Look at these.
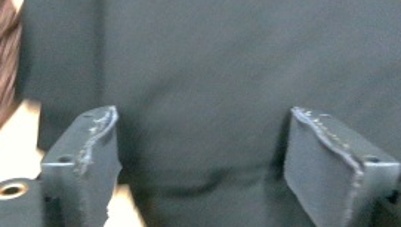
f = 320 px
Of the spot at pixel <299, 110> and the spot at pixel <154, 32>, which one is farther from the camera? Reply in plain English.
It's the spot at pixel <154, 32>.
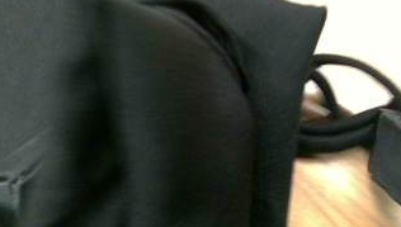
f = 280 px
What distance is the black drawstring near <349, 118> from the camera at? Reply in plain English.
It's roughly 3.6 inches from the lens.
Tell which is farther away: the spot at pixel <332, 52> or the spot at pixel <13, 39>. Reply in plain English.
The spot at pixel <13, 39> is deeper.
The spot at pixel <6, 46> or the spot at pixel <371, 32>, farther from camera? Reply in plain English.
Looks like the spot at pixel <6, 46>.
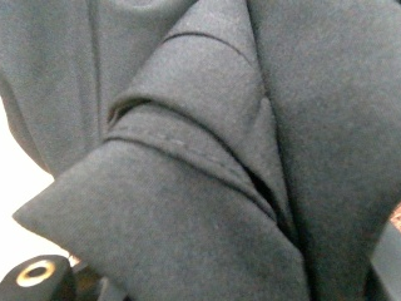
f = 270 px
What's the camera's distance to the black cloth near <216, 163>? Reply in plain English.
Its depth is about 2.2 inches.
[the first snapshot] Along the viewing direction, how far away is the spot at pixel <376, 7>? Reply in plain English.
Depth: 5.4 inches.
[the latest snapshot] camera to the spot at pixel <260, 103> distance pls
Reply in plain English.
Looks like 2.6 inches.
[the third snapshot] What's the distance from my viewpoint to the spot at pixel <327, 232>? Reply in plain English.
The depth is 2.3 inches.
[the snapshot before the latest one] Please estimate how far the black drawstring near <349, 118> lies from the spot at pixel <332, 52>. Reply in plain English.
About 1.4 inches apart.
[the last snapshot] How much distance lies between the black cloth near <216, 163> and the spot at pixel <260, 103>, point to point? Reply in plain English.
roughly 0.8 inches
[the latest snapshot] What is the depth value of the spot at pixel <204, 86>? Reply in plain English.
I'd estimate 2.4 inches.
